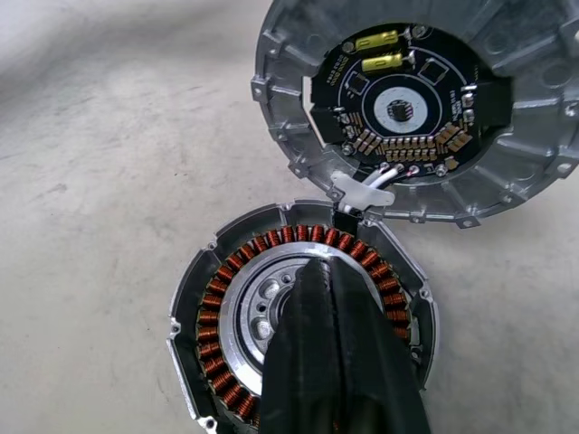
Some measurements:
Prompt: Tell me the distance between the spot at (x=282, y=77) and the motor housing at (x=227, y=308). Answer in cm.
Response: roughly 8.0 cm

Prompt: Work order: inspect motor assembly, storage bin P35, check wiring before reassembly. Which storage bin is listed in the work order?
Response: The work order lists storage bin P35.

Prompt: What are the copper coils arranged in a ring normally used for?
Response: They create a magnetic field when electric current flows through them.

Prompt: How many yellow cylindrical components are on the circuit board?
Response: There are two yellow cylindrical components on the board.

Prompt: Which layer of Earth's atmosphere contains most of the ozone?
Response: The stratosphere

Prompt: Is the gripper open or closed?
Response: It looks closed.

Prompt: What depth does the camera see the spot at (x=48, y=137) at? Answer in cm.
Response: Around 23.1 cm.

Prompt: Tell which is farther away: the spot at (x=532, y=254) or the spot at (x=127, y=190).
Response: That would be the spot at (x=127, y=190).

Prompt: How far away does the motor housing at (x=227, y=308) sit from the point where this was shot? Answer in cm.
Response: I'd say 12.7 cm.

